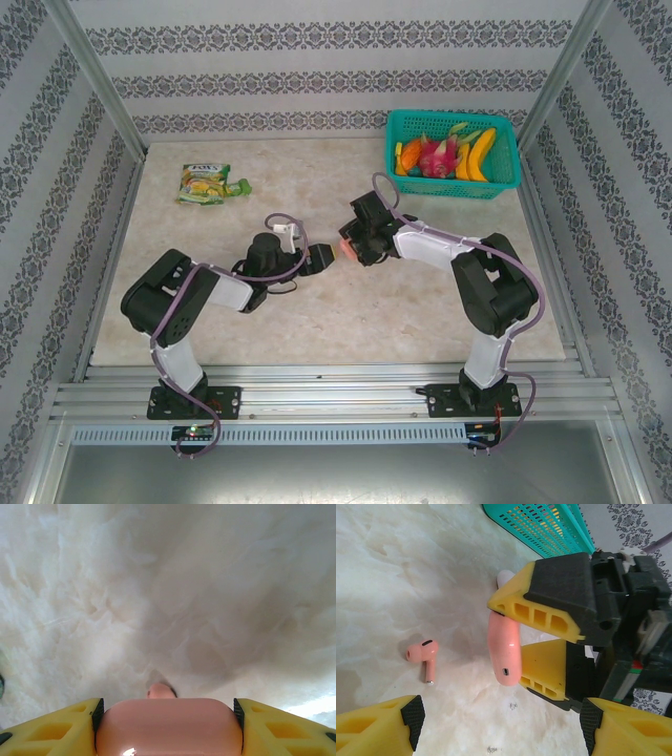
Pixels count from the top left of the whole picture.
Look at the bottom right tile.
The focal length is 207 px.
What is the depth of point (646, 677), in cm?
12.0
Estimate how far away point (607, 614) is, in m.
0.097
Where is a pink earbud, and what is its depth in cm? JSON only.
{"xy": [426, 659], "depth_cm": 14.6}
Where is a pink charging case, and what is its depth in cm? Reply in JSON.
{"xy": [504, 651], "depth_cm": 12.9}
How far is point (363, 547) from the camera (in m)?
0.145
